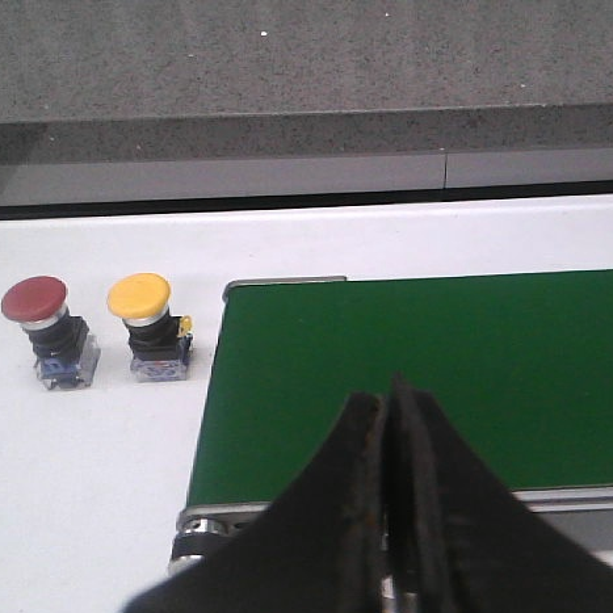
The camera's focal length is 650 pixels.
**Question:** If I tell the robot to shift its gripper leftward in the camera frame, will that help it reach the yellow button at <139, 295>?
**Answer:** Yes

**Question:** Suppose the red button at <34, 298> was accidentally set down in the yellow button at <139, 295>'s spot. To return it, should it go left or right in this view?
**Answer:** Left

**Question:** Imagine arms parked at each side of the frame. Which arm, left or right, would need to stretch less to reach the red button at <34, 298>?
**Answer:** Left

